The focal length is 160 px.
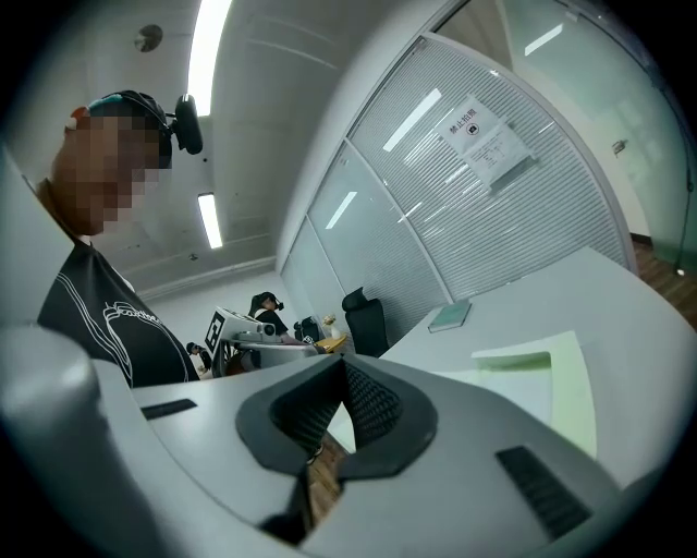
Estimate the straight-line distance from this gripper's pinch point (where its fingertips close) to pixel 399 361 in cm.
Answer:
67.1

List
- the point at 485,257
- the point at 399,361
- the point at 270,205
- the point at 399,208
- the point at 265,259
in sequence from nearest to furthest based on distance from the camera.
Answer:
the point at 399,361 → the point at 485,257 → the point at 399,208 → the point at 270,205 → the point at 265,259

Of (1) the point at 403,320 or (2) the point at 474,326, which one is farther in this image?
(1) the point at 403,320

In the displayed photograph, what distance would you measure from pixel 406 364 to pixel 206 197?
2598 millimetres

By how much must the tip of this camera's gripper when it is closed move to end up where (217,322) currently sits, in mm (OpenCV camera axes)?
(-180, 12, 92)

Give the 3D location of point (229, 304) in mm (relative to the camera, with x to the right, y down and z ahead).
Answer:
(-2684, 633, 3287)

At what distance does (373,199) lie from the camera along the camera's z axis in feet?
4.251

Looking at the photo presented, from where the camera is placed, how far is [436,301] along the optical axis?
1.109m

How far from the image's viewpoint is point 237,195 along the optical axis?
2595 mm

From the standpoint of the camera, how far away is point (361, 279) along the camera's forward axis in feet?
5.589

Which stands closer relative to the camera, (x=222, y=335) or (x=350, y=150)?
(x=222, y=335)

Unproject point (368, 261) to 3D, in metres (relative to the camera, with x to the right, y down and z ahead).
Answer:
(0.209, -0.151, 1.546)

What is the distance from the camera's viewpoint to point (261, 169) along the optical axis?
93.51 inches

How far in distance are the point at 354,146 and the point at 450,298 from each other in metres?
1.466

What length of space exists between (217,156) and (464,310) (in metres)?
3.344

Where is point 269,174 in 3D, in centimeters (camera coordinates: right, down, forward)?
(-139.5, -185.0, 255.2)

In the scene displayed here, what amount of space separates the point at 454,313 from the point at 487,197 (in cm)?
65.5

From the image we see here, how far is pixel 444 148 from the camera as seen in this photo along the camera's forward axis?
754 mm

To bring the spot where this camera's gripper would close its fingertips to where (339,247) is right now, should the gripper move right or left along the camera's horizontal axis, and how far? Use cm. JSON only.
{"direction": "left", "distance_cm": 7.6}

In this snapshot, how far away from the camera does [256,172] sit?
2378 millimetres

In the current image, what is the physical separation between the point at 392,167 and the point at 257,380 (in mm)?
1368

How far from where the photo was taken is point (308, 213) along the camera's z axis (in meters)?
2.151

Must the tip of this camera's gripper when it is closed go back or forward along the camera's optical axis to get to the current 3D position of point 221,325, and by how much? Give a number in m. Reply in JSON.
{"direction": "forward", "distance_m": 0.080}

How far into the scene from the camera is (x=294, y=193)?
2.278 metres

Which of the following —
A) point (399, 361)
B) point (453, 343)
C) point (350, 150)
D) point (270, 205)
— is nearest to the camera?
point (453, 343)

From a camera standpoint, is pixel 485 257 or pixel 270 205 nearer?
pixel 485 257

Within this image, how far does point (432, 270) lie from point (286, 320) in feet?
11.437
